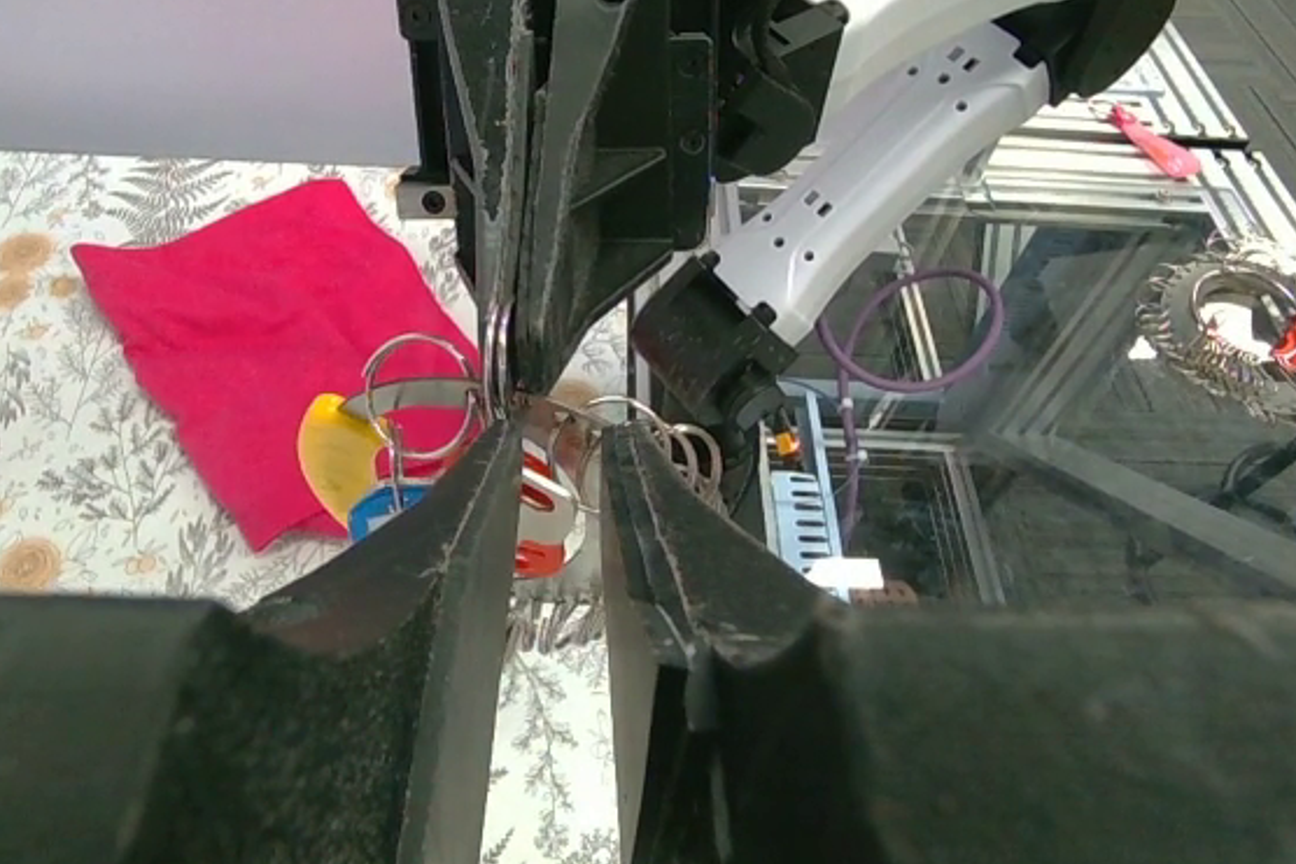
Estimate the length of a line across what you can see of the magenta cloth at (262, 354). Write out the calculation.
Actual size ≈ 20.8 cm
Edge pixels: (168, 417), (411, 257)
Size in pixels = √((411 − 168)² + (417 − 257)²) = 291 px
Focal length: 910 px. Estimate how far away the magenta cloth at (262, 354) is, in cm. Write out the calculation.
Depth = focal length × actual size ÷ size in pixels = 910 × 20.8 ÷ 291 = 65.0 cm
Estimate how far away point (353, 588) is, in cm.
7.9
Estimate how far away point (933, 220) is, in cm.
78.4
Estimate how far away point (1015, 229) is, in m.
0.78
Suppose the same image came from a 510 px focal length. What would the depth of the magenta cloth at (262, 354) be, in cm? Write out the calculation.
Depth = focal length × actual size ÷ size in pixels = 510 × 20.8 ÷ 291 = 36.5 cm
